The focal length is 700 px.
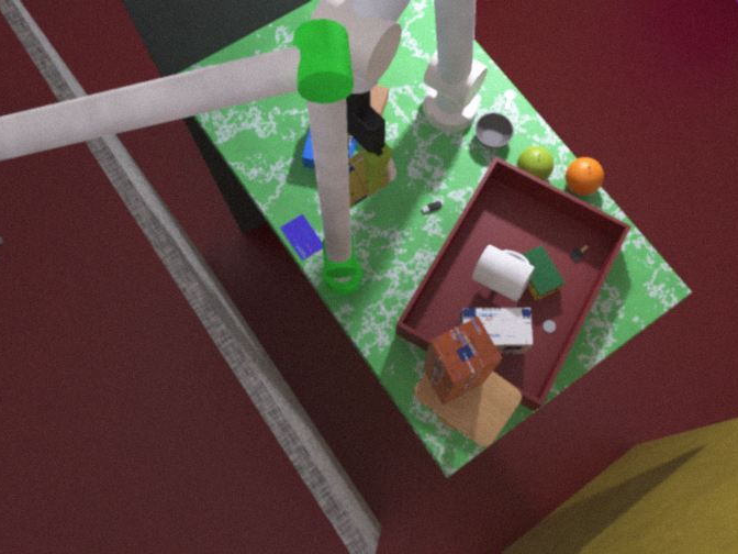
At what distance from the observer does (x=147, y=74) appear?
2.596m

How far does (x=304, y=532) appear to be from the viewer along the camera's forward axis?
208.5 cm

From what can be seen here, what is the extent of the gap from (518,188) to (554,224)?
104 mm

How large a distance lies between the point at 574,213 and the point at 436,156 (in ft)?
1.022

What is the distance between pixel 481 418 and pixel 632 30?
81.75 inches

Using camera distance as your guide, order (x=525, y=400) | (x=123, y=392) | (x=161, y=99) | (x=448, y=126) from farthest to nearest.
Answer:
(x=123, y=392)
(x=448, y=126)
(x=525, y=400)
(x=161, y=99)

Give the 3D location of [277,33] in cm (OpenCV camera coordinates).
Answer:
(-20.3, -54.2, 157.8)

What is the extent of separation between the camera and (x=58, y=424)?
220.4 centimetres

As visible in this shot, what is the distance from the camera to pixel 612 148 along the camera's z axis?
2.466 meters

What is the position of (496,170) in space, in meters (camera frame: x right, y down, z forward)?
(0.262, -0.217, 1.418)

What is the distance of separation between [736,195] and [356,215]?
1.647m

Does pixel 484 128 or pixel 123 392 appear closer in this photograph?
pixel 484 128

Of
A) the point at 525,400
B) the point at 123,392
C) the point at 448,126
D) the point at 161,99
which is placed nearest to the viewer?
the point at 161,99

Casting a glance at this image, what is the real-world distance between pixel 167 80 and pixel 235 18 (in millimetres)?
846

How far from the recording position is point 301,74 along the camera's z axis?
0.706m

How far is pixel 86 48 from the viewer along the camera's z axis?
263.5 centimetres

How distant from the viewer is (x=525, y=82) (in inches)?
100.72

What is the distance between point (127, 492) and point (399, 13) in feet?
5.693

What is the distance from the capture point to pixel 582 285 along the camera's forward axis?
1.373 m

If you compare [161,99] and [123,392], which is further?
[123,392]

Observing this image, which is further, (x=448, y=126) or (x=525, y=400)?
(x=448, y=126)

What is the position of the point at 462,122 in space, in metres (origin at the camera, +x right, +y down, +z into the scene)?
(0.198, -0.324, 1.461)

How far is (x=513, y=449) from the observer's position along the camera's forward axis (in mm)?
2144
